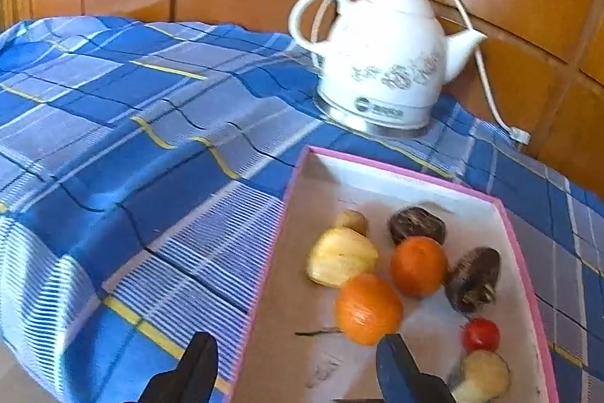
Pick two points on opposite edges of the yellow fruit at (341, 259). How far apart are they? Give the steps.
True size ≈ 3.8 cm
Opposite edges: (327, 285), (357, 233)
Apparent size = √((357 − 327)² + (285 − 233)²) = 60 px
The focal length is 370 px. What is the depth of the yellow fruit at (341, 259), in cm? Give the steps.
Distance = focal length × true size ÷ apparent size = 370 × 3.8 ÷ 60 = 23.4 cm
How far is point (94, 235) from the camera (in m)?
0.213
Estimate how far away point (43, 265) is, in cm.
21.0
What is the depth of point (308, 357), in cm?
20.3
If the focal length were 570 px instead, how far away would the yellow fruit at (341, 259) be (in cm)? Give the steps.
Distance = focal length × true size ÷ apparent size = 570 × 3.8 ÷ 60 = 36.1 cm
